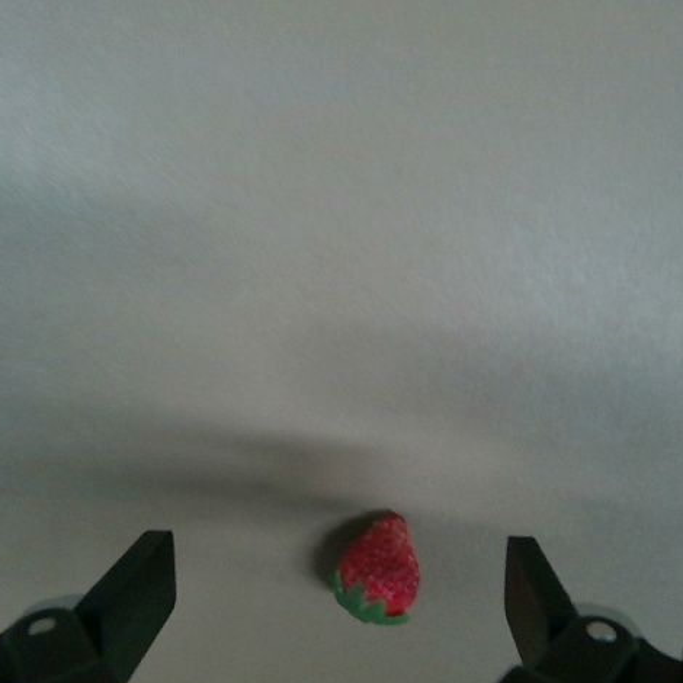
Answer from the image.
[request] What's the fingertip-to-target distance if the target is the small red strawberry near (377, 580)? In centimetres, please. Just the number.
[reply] 3.1
